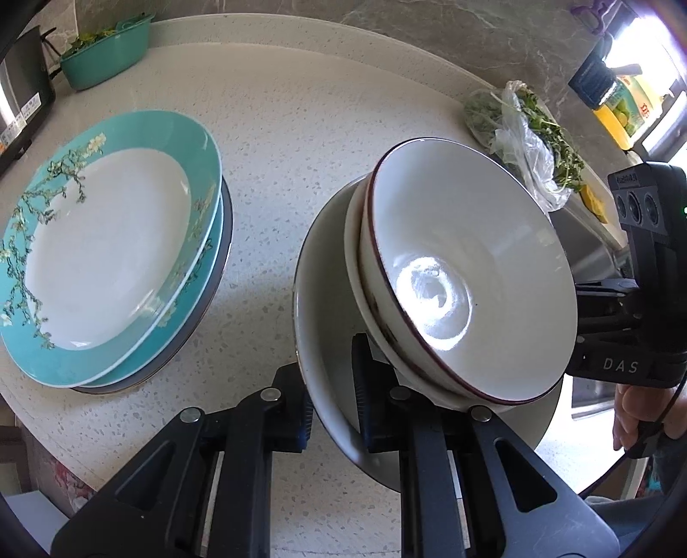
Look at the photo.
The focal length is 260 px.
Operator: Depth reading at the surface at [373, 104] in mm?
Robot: 277
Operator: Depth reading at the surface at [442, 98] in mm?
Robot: 342
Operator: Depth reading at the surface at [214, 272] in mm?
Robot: 147
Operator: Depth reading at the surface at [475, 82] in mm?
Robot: 314
